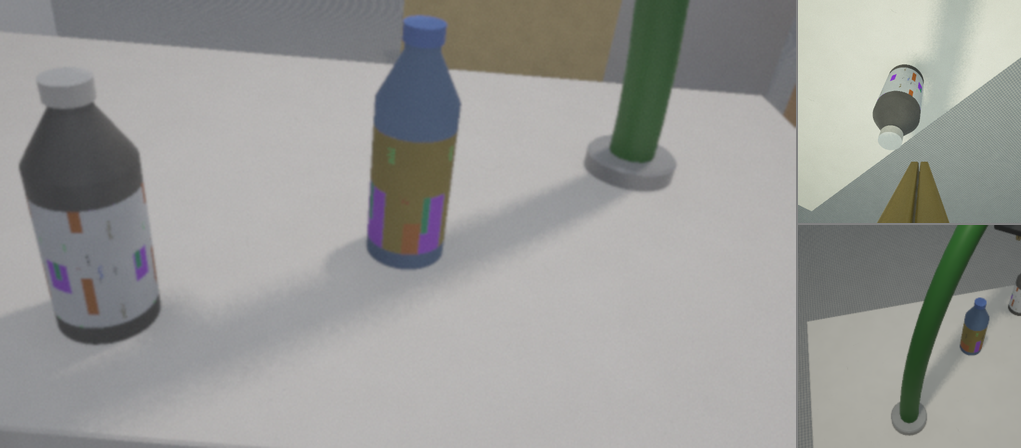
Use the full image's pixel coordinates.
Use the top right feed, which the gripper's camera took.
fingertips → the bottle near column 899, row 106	18.7 cm
